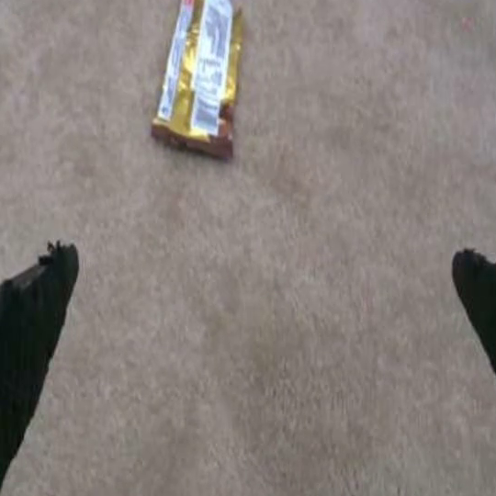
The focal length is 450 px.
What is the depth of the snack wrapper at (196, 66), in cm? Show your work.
Physical size ≈ 7.1 cm
Endpoints: (167, 60), (238, 75)
Size in the image = √((238 − 167)² + (75 − 60)²) = 73 px
Distance from the camera = focal length × physical size ÷ size in the image = 450 × 7.1 ÷ 73 = 43.8 cm
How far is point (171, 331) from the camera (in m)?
0.331
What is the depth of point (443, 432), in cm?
32.8
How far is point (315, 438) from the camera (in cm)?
31.2
